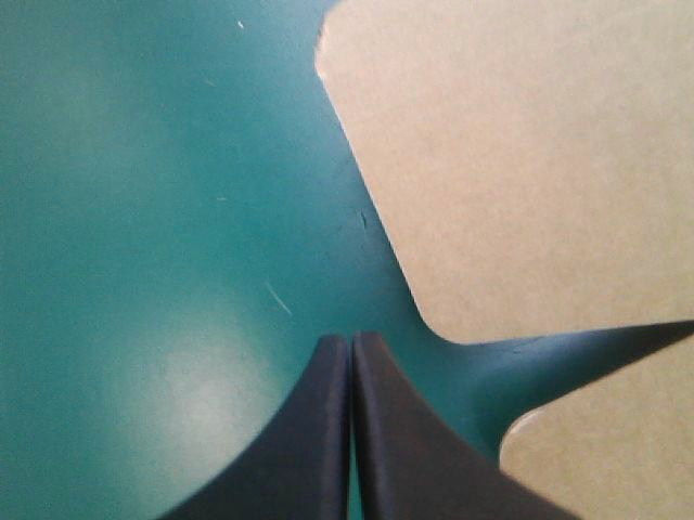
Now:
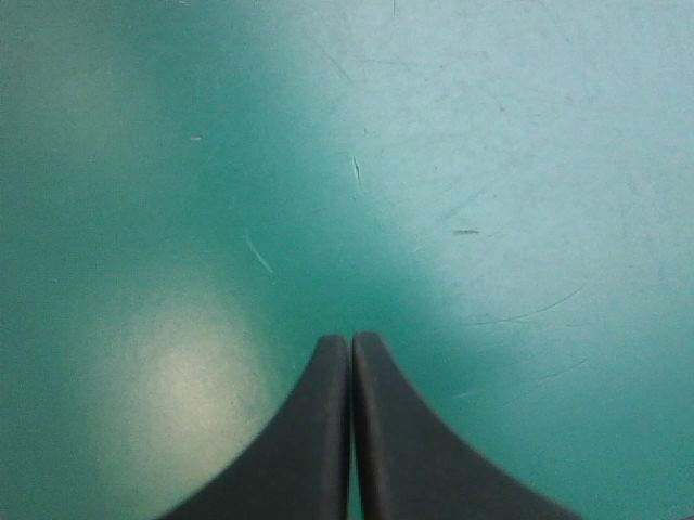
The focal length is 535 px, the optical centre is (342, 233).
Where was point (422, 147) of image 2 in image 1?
[420, 201]
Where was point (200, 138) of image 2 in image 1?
[225, 195]
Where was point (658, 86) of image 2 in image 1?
[627, 143]
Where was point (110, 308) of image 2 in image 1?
[148, 348]
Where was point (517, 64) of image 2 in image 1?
[502, 126]
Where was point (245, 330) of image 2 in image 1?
[268, 366]
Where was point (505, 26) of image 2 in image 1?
[491, 93]
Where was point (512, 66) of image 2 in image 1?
[497, 128]
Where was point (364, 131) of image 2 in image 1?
[369, 187]
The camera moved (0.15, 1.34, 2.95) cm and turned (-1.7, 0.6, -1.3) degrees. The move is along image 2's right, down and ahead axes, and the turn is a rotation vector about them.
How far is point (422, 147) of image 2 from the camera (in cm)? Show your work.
Match in image 1: (420, 201)
Lens distortion: small
With the camera's turn undone = (420, 201) rotated by (1.7, -0.6, 1.3) degrees = (415, 187)
Disparity in y = 187 - 147 = 40 px
Pixels from centre = 187 - 233 = -46 px
Depth = (focal length * move down - pixels from centre * move ahead) / disparity = (535 * 1.34 - (-46) * 2.95) / 40 = (716.9 - (-135.7)) / 40 = 852.6 / 40 = 21.3 cm
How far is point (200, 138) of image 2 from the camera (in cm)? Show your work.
Match in image 1: (225, 195)
Lens distortion: small
With the camera's turn undone = (225, 195) rotated by (1.7, -0.6, 1.3) degrees = (220, 176)
Disparity in y = 176 - 138 = 38 px
Pixels from centre = 176 - 233 = -57 px
Depth = (focal length * move down - pixels from centre * move ahead) / disparity = (535 * 1.34 - (-57) * 2.95) / 38 = (716.9 - (-168.15)) / 38 = 885.05 / 38 = 23.3 cm
